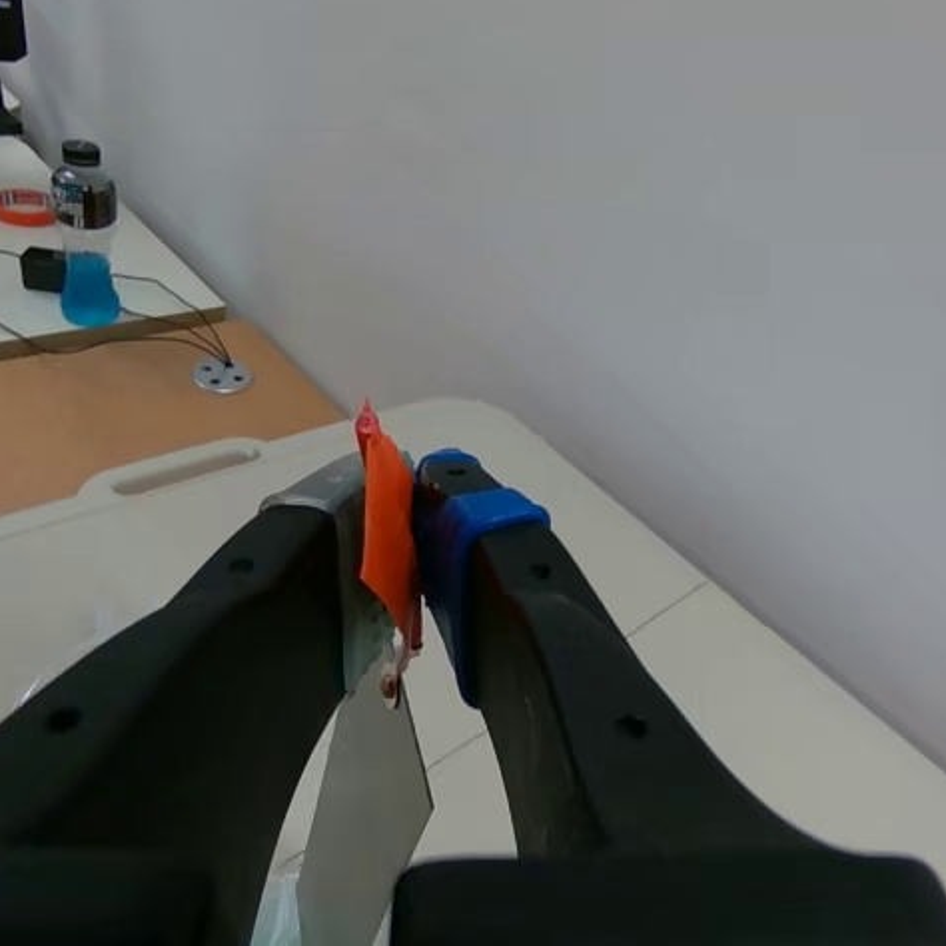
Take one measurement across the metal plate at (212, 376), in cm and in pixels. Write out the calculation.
True size ≈ 6.8 cm
Edge pixels: (195, 371), (249, 383)
Size in pixels = √((249 - 195)² + (383 - 371)²) = 55 px
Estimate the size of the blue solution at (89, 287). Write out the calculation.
True size ≈ 9.2 cm
Edge pixels: (89, 252), (89, 326)
Size in pixels = 326 - 252 = 74 px
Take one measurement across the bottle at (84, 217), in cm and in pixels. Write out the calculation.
True size ≈ 22.5 cm
Edge pixels: (83, 140), (87, 325)
Size in pixels = √((87 - 83)² + (325 - 140)²) = 185 px
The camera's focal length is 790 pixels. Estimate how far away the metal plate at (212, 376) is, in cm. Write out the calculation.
Depth = focal length · true size / size in pixels = 790 · 6.8 / 55 = 97.7 cm
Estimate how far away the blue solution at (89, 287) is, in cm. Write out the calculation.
Depth = focal length · true size / size in pixels = 790 · 9.2 / 74 = 98.2 cm
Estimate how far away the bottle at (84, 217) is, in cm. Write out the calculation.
Depth = focal length · true size / size in pixels = 790 · 22.5 / 185 = 96.1 cm
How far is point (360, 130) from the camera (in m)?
0.816
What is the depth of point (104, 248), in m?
0.956
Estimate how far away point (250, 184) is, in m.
0.992
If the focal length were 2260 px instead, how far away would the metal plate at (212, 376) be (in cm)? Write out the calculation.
Depth = focal length · true size / size in pixels = 2260 · 6.8 / 55 = 279.4 cm
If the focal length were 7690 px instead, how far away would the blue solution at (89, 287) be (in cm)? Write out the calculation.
Depth = focal length · true size / size in pixels = 7690 · 9.2 / 74 = 956.1 cm
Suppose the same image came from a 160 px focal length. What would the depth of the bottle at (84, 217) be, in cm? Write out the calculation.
Depth = focal length · true size / size in pixels = 160 · 22.5 / 185 = 19.5 cm
